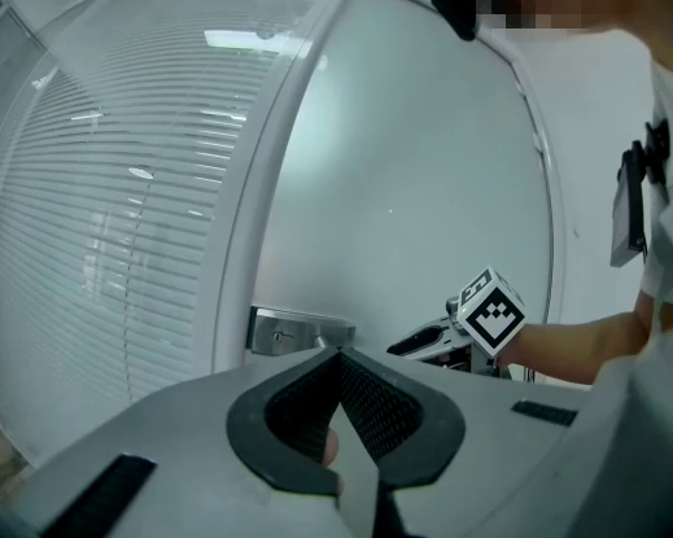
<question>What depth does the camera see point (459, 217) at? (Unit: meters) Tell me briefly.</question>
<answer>The camera is separated from point (459, 217) by 0.373 m.</answer>
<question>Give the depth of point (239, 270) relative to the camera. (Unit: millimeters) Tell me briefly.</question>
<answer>Looking through the camera, point (239, 270) is about 242 mm away.</answer>
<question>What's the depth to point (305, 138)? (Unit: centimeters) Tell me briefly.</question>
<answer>The distance between the lens and point (305, 138) is 29.6 cm.</answer>
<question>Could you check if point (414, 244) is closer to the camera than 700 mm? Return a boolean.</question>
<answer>true</answer>
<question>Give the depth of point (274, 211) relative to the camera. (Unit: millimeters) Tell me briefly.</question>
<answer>Point (274, 211) is at a depth of 293 mm.</answer>
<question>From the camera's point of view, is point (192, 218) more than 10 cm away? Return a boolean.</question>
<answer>true</answer>
